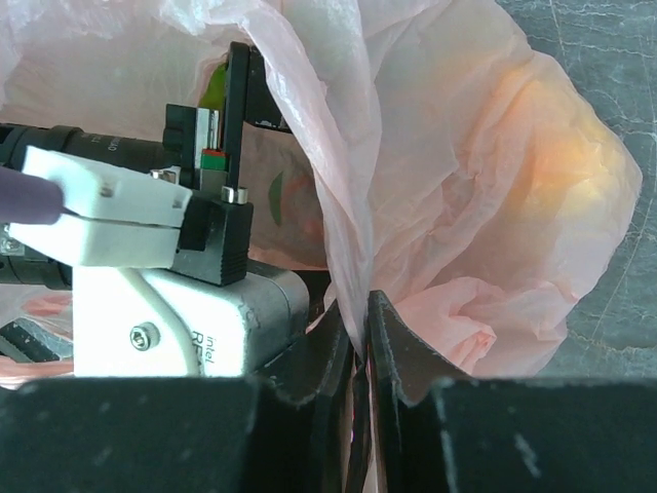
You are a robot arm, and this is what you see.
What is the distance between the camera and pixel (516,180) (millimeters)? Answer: Approx. 219 millimetres
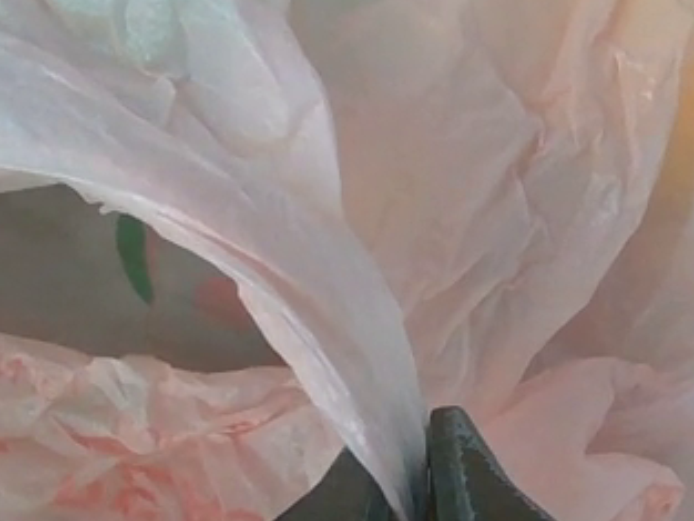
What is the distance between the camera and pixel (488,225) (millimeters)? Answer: Approx. 221 millimetres
